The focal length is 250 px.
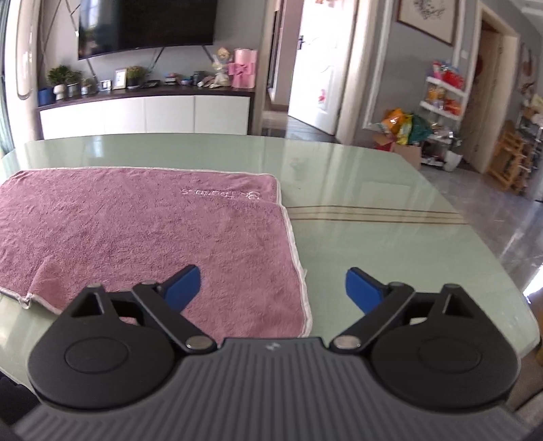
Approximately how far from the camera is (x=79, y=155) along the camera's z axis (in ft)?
1.621

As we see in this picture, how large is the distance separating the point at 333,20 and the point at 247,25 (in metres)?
0.928

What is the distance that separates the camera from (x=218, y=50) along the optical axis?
60.02 inches

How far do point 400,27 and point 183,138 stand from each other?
2.024m

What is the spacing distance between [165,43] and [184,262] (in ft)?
5.960

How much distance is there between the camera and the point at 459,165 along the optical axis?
232.9 centimetres

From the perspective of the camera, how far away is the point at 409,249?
0.346 metres

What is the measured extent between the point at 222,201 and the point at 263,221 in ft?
0.257

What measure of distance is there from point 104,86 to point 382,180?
7.192ft

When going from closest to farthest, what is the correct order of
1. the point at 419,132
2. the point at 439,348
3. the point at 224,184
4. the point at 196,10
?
1. the point at 439,348
2. the point at 224,184
3. the point at 196,10
4. the point at 419,132

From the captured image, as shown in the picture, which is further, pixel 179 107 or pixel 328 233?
pixel 179 107

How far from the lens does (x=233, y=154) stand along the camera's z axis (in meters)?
0.539

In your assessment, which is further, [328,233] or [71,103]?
[71,103]

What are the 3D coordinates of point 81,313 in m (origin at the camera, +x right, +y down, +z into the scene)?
(-0.065, 0.035, 0.061)

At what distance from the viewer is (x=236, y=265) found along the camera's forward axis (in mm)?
286

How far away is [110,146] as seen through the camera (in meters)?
0.537

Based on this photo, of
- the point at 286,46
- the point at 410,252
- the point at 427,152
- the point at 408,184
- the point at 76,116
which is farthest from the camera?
the point at 286,46

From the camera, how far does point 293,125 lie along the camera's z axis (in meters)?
2.477

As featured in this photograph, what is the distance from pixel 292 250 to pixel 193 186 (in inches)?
8.47

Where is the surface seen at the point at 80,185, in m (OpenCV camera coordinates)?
(-0.378, -0.050, 0.384)

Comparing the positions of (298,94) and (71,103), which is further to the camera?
(298,94)

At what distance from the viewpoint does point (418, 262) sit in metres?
0.323

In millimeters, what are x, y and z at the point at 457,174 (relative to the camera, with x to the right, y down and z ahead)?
(1903, -380, 2086)
